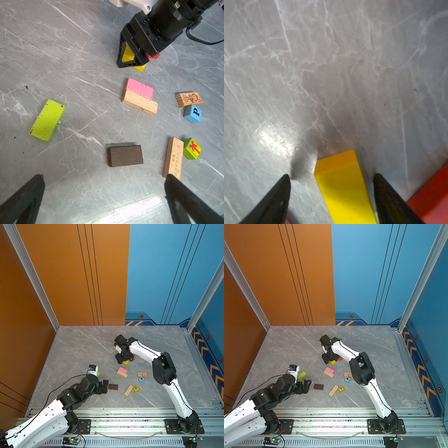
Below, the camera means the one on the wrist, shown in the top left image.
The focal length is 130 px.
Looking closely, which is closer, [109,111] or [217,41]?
[109,111]

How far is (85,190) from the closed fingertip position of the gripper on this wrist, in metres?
0.127

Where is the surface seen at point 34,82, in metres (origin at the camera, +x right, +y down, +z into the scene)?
(-0.143, -0.050, 0.222)

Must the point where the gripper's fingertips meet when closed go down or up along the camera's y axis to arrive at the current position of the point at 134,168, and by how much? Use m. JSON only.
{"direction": "down", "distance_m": 0.045}

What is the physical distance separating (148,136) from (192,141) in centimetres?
9.2

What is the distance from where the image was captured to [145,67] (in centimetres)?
32.0

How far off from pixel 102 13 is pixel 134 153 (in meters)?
0.343

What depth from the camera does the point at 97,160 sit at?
216 mm

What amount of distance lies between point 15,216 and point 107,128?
0.599ft

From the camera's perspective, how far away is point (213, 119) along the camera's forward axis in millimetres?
334

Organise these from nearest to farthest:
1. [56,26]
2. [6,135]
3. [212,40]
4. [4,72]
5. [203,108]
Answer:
[6,135], [4,72], [56,26], [203,108], [212,40]

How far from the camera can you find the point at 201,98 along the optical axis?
34.5 cm

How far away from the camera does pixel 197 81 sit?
1.186 ft

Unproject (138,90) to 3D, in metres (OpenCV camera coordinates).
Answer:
(0.055, -0.043, 0.272)

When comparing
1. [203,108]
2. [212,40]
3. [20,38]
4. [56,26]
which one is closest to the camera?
[20,38]

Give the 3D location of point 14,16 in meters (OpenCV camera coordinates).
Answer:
(-0.208, -0.191, 0.251)

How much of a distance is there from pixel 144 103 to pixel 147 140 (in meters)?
0.070

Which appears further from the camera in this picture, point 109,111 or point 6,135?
point 109,111

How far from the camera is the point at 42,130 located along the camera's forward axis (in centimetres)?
19.0

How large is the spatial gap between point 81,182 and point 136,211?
101mm

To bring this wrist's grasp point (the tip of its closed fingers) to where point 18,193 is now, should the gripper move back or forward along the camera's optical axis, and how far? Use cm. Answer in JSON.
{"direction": "back", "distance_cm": 2.5}

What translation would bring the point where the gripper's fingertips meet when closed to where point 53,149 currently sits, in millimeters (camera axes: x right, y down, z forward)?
(-89, 7, 106)

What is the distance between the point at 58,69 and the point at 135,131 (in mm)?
192

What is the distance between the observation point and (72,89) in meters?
0.241

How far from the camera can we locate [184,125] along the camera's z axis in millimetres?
299

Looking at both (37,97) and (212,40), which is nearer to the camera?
(37,97)

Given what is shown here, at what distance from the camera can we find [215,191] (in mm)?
269
